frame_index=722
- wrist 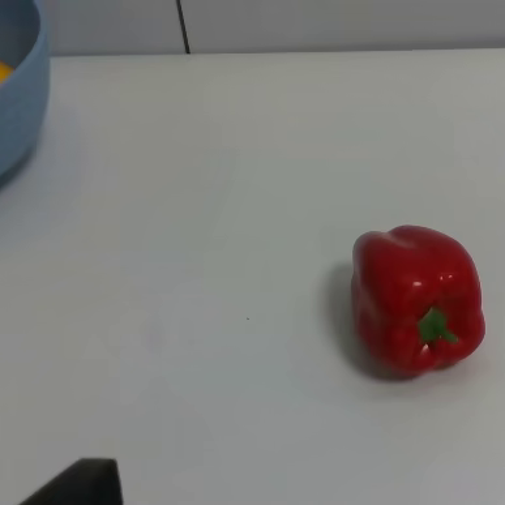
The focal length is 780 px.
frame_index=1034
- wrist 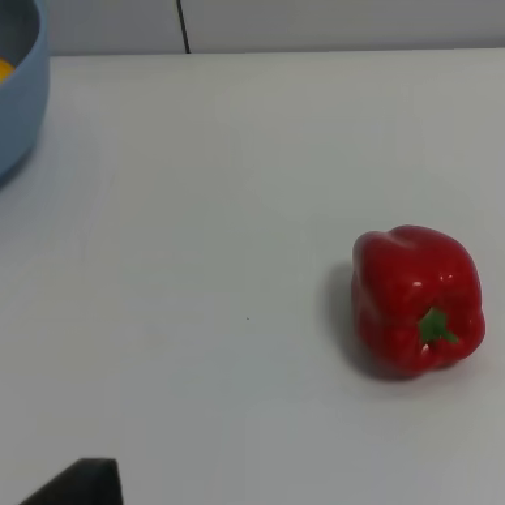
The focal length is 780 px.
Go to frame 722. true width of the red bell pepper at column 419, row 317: 3.0 in
